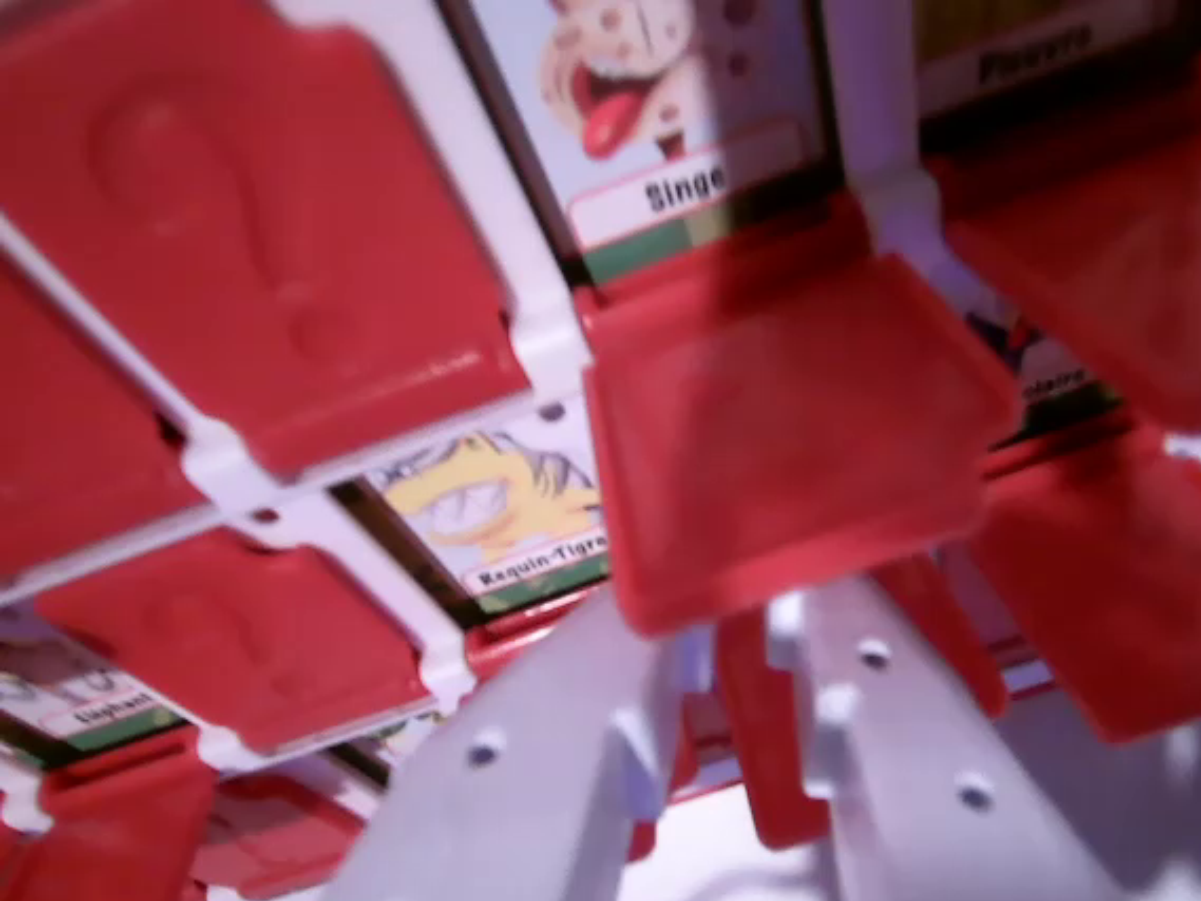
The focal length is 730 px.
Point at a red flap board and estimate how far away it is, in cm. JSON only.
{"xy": [222, 157], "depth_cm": 4.9}
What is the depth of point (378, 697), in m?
0.093
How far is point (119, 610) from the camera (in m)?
0.075
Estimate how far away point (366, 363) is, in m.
0.061
